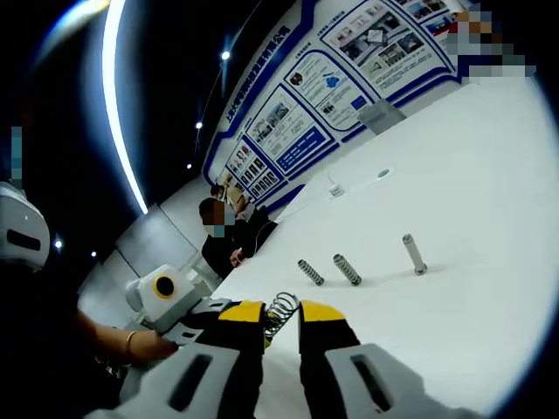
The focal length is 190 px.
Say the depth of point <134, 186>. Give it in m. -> roughly 2.35 m
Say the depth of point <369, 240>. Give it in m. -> roughly 0.30 m
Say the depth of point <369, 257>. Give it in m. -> roughly 0.26 m
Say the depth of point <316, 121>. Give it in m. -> roughly 2.16 m
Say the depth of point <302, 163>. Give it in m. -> roughly 2.79 m
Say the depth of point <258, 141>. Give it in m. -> roughly 2.94 m
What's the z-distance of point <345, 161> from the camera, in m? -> roughly 0.95 m
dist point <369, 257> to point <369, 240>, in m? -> roughly 0.04 m
